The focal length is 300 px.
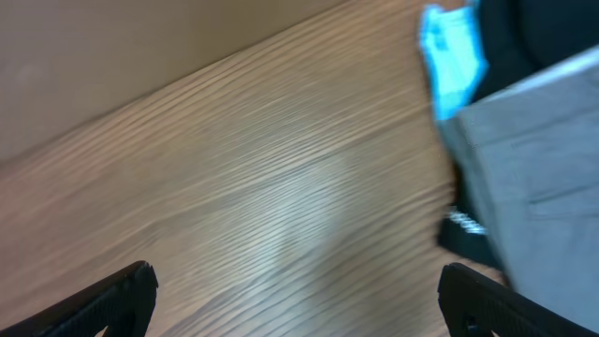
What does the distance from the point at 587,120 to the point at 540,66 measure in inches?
2.88

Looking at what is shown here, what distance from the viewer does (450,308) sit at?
89mm

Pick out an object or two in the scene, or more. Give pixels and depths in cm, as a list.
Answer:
- black garment [524, 27]: 32.3 cm
- sky-blue garment [453, 56]: 33.2 cm
- grey trousers [533, 160]: 27.3 cm

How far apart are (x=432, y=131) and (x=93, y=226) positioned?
0.400m

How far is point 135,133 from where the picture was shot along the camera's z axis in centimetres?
36.6

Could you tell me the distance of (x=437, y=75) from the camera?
334mm

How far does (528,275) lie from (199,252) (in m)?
0.316

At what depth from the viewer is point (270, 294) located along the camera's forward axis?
1.030 ft

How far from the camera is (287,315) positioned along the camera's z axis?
308 mm

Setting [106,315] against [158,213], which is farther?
[158,213]

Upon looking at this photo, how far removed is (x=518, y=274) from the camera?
0.879ft

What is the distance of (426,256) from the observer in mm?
310

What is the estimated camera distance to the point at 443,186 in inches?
12.71

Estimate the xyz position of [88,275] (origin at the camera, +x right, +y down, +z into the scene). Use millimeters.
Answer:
(-231, 120, 333)

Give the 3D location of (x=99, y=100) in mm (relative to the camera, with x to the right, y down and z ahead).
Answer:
(-227, -77, 347)

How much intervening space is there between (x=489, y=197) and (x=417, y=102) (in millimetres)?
130

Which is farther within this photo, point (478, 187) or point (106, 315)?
point (478, 187)
